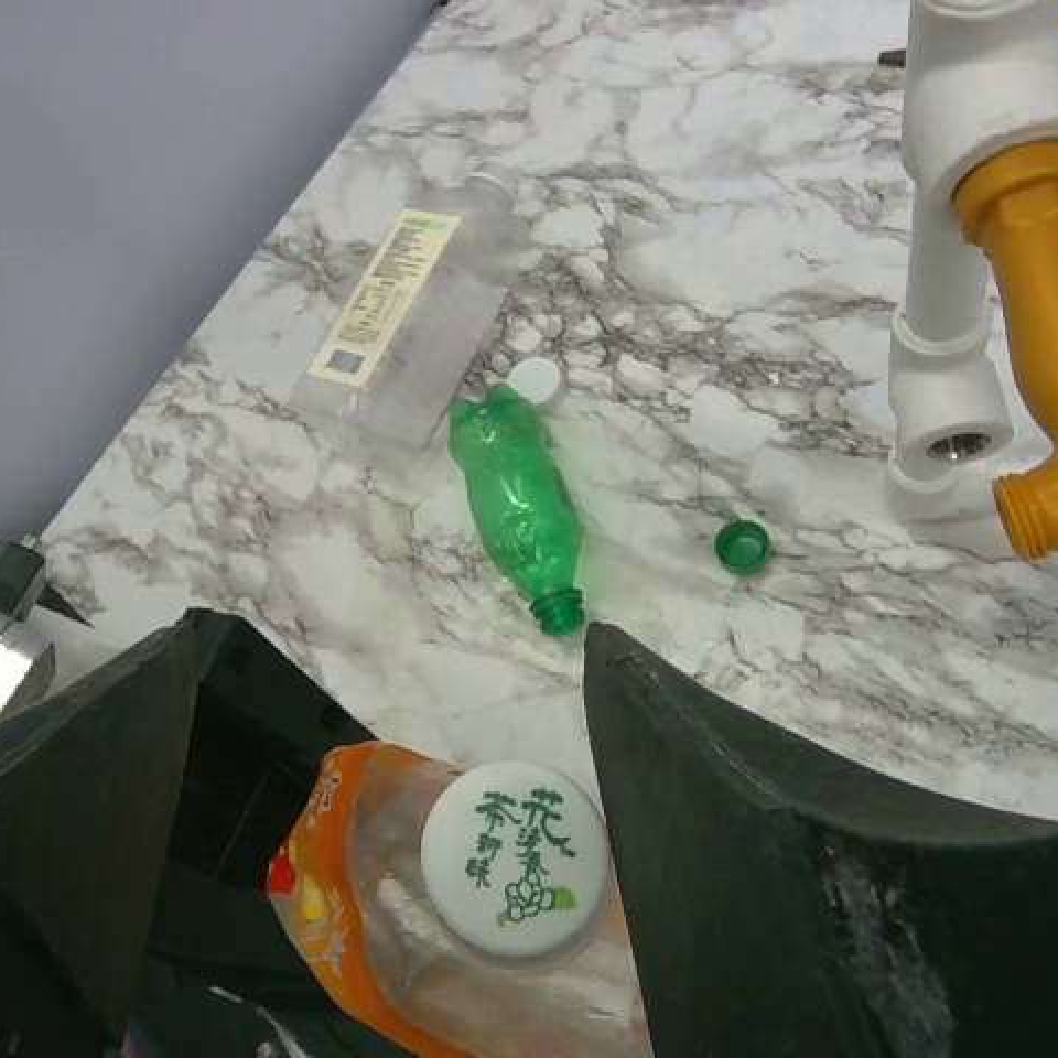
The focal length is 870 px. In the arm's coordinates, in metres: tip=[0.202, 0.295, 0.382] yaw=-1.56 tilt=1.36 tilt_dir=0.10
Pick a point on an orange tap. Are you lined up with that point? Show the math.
Orange tap: pixel (1021, 199)
Going straight down, the gripper lands at: (687, 865)
Error right in the picture: about 0.137 m
Error up in the picture: about 0.112 m
Picture right, in the arm's axes = (cos(yaw), sin(yaw)) = (cos(-1.56), sin(-1.56)) = (0.011, -1.000)
Picture up, in the arm's axes = (-sin(yaw), cos(yaw)) = (1.000, 0.011)
Move = error right * picture right + error up * picture up = 0.137 * (0.011, -1.000) + 0.112 * (1.000, 0.011) = (0.114, -0.136) m
Goal = tip + move = (0.202, 0.295) + (0.114, -0.136) = (0.316, 0.159) m
Distance to move = sqrt(0.114^2 + (-0.136)^2) = 0.177 m
Lined up (within 0.02 m)? 0.177 >= 0.02, so no
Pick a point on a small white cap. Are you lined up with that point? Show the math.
Small white cap: pixel (516, 860)
Going straight down, the gripper lands at: (687, 865)
Error right in the picture: about 0.021 m, after correcting for the viewing angle (in raw pixels, the point is left of the landing spot)
Error up in the picture: about -0.035 m
Picture right, in the arm's axes = (cos(yaw), sin(yaw)) = (cos(-1.56), sin(-1.56)) = (0.011, -1.000)
Picture up, in the arm's axes = (-sin(yaw), cos(yaw)) = (1.000, 0.011)
Move = error right * picture right + error up * picture up = 0.021 * (0.011, -1.000) + (-0.035) * (1.000, 0.011) = (-0.035, -0.021) m
Goal = tip + move = (0.202, 0.295) + (-0.035, -0.021) = (0.167, 0.274) m
Distance to move = sqrt((-0.035)^2 + (-0.021)^2) = 0.041 m
Lined up (within 0.02 m)? 0.041 >= 0.02, so no
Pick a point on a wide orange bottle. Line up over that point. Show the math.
Wide orange bottle: pixel (448, 902)
Going straight down, the gripper lands at: (687, 865)
Error right in the picture: about 0.011 m, after correcting for the viewing angle (in raw pixels, the point is left of the landing spot)
Error up in the picture: about -0.040 m
Picture right, in the arm's axes = (cos(yaw), sin(yaw)) = (cos(-1.56), sin(-1.56)) = (0.011, -1.000)
Picture up, in the arm's axes = (-sin(yaw), cos(yaw)) = (1.000, 0.011)
Move = error right * picture right + error up * picture up = 0.011 * (0.011, -1.000) + (-0.040) * (1.000, 0.011) = (-0.040, -0.011) m
Goal = tip + move = (0.202, 0.295) + (-0.040, -0.011) = (0.162, 0.284) m
Distance to move = sqrt((-0.040)^2 + (-0.011)^2) = 0.041 m
Lined up to begin with (within 0.02 m)? 0.041 >= 0.02, so no
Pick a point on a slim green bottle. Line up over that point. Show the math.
Slim green bottle: pixel (523, 508)
Going straight down, the gripper lands at: (687, 865)
Error right in the picture: about -0.057 m
Error up in the picture: about 0.197 m
Picture right, in the arm's axes = (cos(yaw), sin(yaw)) = (cos(-1.56), sin(-1.56)) = (0.011, -1.000)
Picture up, in the arm's axes = (-sin(yaw), cos(yaw)) = (1.000, 0.011)
Move = error right * picture right + error up * picture up = -0.057 * (0.011, -1.000) + 0.197 * (1.000, 0.011) = (0.196, 0.059) m
Goal = tip + move = (0.202, 0.295) + (0.196, 0.059) = (0.398, 0.354) m
Distance to move = sqrt(0.196^2 + 0.059^2) = 0.205 m
Lined up to begin with (within 0.02 m)? 0.205 >= 0.02, so no
